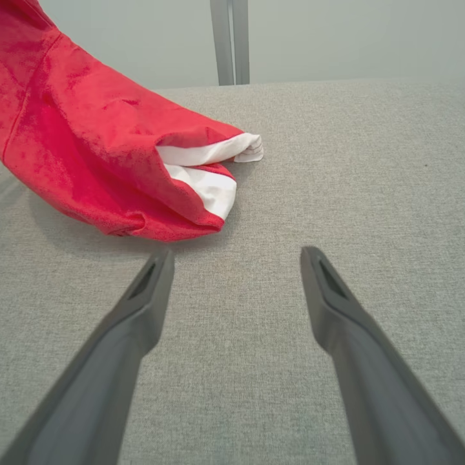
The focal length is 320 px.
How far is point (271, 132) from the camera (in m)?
0.354
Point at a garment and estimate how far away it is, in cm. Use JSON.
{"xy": [117, 154], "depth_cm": 21.4}
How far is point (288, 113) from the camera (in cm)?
38.5
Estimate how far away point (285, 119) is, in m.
0.375
